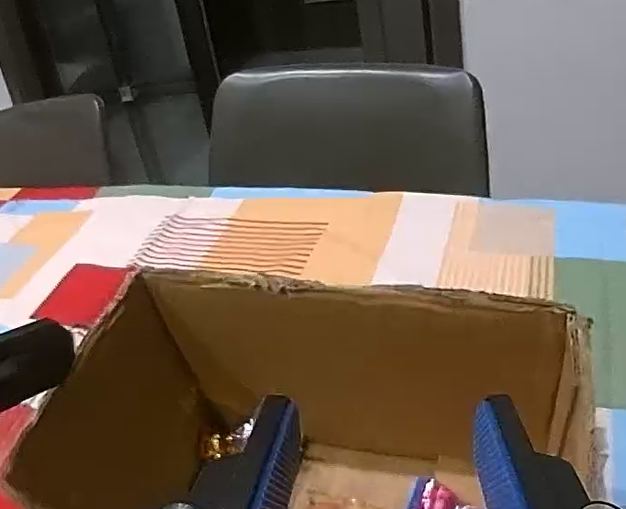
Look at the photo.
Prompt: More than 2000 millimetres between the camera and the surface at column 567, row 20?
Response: nope

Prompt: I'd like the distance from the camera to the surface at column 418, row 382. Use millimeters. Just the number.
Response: 290

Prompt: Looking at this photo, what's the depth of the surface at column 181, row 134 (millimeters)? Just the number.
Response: 1836

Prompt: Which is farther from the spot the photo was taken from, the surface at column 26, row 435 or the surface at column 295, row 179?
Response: surface at column 295, row 179

